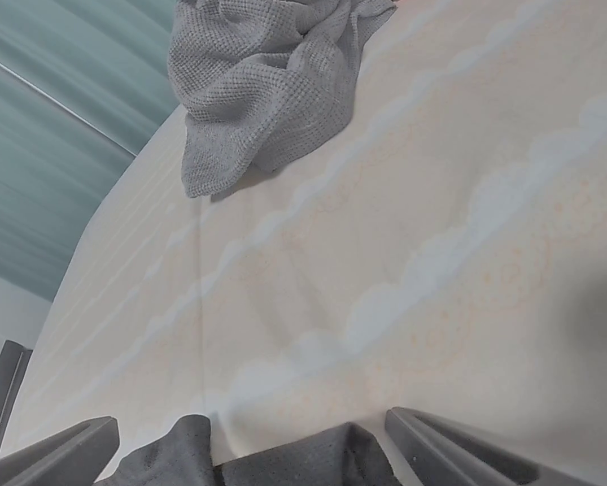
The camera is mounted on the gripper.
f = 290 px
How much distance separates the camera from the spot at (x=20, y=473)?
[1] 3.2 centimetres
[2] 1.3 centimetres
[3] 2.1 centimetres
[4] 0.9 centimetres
[1] 3.2 centimetres
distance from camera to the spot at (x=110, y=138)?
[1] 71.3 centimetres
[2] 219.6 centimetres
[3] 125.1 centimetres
[3] 125.1 centimetres
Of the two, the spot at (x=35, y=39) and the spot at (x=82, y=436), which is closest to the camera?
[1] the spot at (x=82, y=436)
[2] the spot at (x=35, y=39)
[1] the spot at (x=82, y=436)
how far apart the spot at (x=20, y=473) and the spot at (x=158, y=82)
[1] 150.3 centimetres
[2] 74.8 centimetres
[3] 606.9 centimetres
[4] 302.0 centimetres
[1] 150.3 centimetres
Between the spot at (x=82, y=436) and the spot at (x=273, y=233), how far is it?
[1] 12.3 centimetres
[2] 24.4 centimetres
[1] 12.3 centimetres
